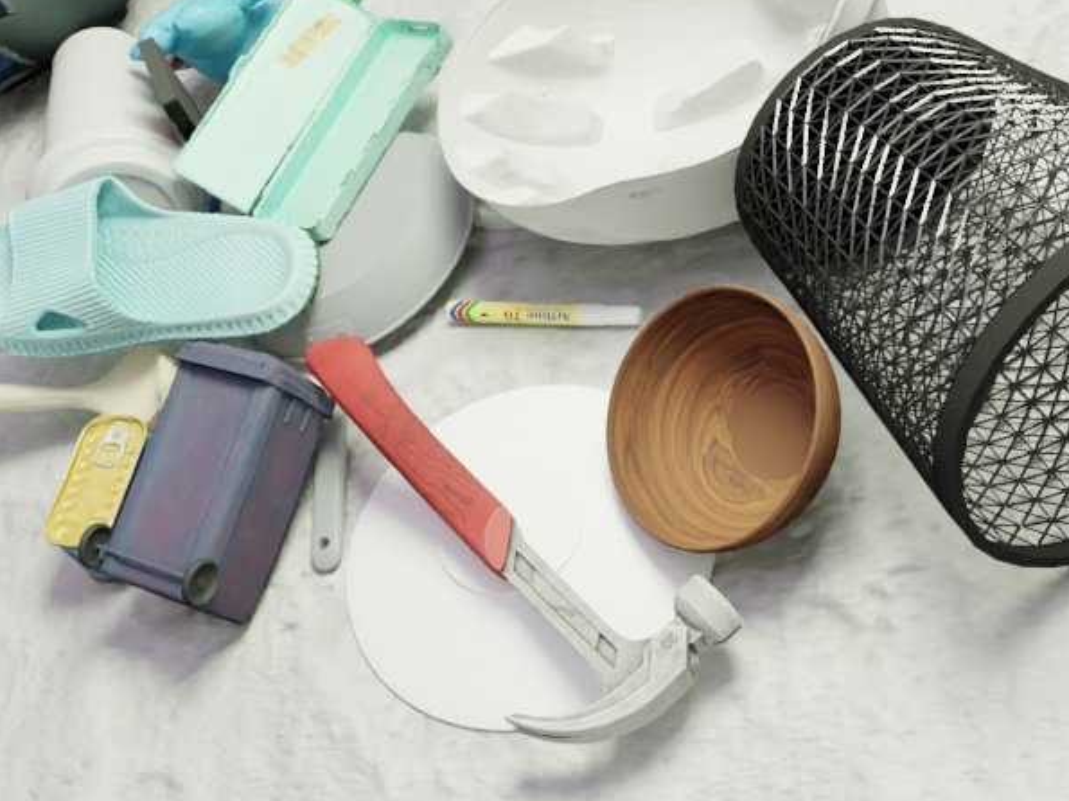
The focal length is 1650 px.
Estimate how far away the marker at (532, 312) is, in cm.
107.2
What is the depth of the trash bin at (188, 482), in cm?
103.3
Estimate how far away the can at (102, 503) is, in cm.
109.7
